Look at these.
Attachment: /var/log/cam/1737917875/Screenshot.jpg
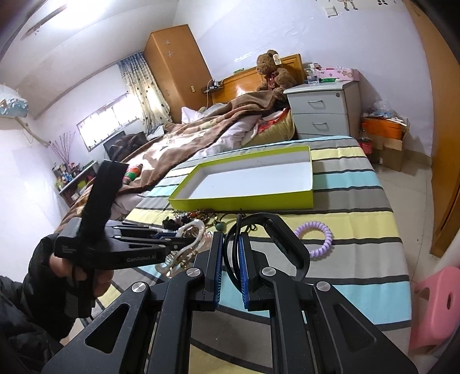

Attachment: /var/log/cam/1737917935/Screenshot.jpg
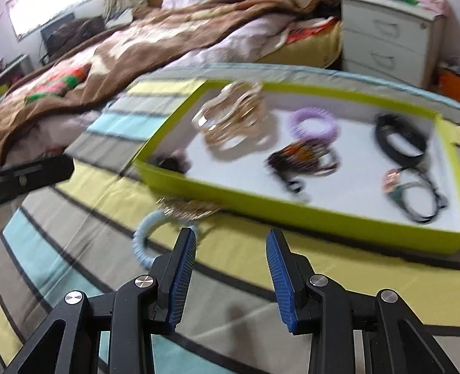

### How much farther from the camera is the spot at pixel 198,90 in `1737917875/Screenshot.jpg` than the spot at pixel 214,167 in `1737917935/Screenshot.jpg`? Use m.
1.86m.

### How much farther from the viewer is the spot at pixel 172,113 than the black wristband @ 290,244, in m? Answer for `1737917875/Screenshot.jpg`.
Approximately 2.45m.

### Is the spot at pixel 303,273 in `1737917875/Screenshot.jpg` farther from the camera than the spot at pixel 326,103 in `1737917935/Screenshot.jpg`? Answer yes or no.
No.

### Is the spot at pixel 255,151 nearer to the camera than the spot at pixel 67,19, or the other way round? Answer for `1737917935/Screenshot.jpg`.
The spot at pixel 255,151.

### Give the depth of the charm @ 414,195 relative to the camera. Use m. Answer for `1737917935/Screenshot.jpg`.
Approximately 0.16m.

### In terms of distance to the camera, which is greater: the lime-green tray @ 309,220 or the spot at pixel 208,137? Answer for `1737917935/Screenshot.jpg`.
The spot at pixel 208,137.

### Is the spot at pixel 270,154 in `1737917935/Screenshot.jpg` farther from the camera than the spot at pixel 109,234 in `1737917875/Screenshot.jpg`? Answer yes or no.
Yes.

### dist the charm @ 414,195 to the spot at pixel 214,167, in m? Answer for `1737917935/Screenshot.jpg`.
Approximately 0.18m.

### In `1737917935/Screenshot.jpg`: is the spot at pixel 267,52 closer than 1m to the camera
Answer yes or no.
Yes.

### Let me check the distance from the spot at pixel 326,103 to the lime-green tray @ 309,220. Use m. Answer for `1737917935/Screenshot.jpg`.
Approximately 0.15m.

